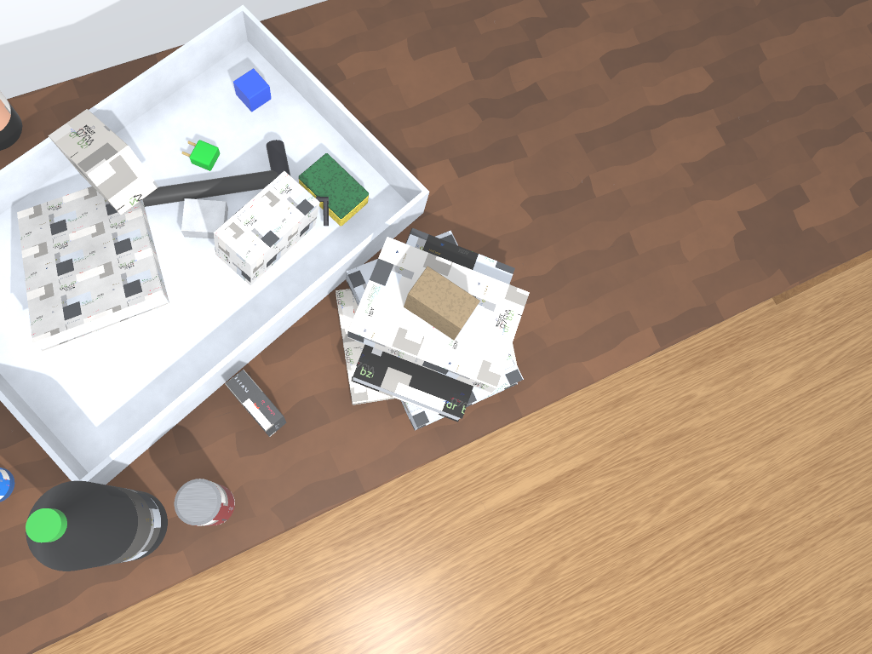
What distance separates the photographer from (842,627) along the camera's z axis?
5.880 feet

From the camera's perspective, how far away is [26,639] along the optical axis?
91.1cm

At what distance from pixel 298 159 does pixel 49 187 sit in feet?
1.166

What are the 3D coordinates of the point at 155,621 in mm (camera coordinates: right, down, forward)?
(-606, 635, 1591)

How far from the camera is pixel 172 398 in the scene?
1.007 m

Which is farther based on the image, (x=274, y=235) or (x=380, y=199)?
(x=380, y=199)

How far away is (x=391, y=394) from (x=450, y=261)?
0.644 ft

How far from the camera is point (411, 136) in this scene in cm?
116.2

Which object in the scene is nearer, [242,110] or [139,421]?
[139,421]

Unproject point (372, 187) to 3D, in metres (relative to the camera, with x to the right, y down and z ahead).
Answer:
(-0.097, -0.213, 1.127)

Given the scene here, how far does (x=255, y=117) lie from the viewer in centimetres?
113.1

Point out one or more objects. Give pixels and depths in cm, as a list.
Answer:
- bottle [94,525]: 71.5 cm
- block [203,217]: 105.1 cm

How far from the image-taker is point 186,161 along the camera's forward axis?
109.8 centimetres

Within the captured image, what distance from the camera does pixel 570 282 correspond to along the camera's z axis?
1.135 m

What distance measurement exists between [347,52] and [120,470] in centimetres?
72.0

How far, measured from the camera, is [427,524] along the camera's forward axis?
172.2 cm

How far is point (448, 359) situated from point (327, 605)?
939 mm

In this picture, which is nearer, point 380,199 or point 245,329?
point 245,329
